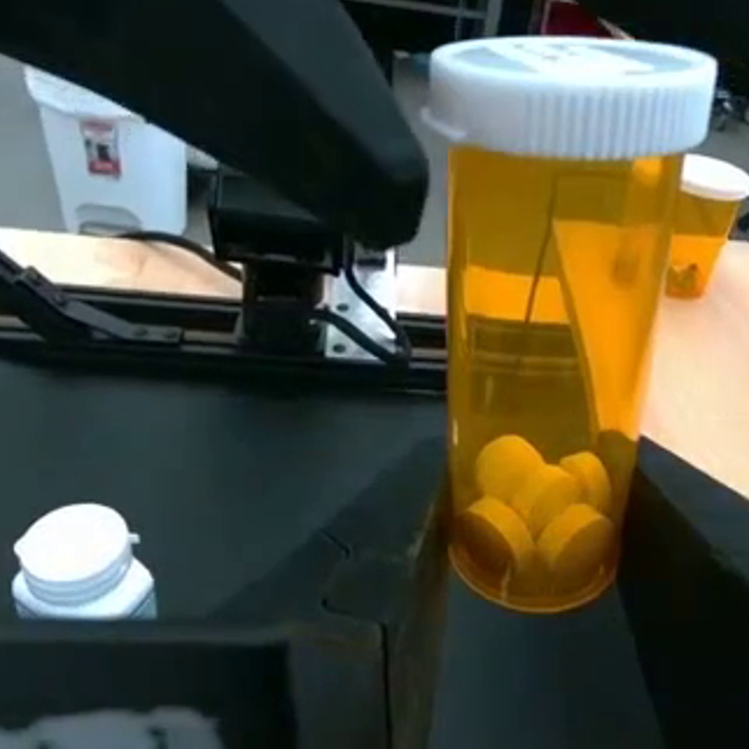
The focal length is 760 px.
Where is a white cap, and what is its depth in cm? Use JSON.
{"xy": [533, 96], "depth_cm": 6.3}
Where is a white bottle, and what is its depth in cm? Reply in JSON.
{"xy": [82, 582], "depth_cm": 28.9}
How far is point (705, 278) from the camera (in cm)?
40.1
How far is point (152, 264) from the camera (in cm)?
61.3
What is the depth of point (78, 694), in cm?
3.5
